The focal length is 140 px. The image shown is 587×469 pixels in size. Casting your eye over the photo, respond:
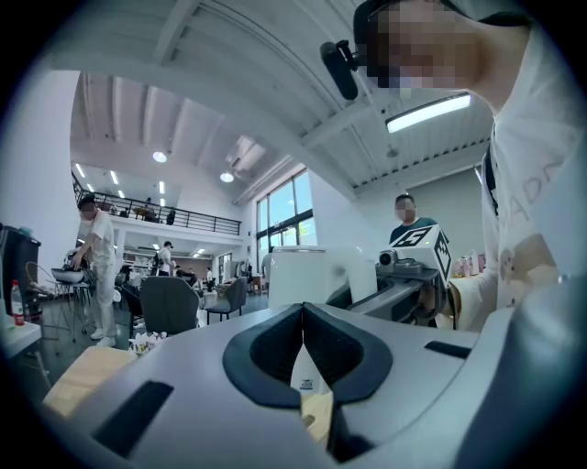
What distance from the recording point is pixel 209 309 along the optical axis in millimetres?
1442

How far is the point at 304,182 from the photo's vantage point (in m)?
5.033

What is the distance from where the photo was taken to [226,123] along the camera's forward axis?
3410mm

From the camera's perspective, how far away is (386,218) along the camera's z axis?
9.287 feet

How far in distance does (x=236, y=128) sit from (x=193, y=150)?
2.157 m

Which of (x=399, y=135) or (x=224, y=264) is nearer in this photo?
(x=399, y=135)

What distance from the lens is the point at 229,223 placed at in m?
6.144

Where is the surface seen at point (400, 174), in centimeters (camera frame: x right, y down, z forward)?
(235.7, -138.4, 256.2)

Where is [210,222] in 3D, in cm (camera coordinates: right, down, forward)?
(-376.8, -57.7, 549.5)

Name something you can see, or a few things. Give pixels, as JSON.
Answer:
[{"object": "kettle", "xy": [302, 274]}]

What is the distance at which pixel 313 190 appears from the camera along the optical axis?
4269 mm

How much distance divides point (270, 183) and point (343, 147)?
162.58 inches

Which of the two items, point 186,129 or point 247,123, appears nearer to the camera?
point 247,123

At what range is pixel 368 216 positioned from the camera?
310.7cm

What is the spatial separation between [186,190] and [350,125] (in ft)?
20.945

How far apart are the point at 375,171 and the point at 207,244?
647.1cm

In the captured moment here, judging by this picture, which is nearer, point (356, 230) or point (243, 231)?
point (356, 230)

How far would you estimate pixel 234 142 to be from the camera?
423.3 cm
